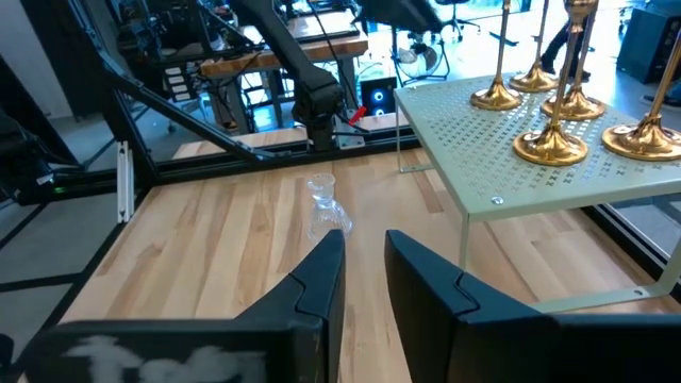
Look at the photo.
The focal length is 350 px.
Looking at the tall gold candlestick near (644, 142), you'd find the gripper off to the left in this shot.
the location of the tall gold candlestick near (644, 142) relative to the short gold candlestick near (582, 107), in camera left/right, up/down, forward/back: 4 millimeters right, 50 millimeters down and 76 millimeters back
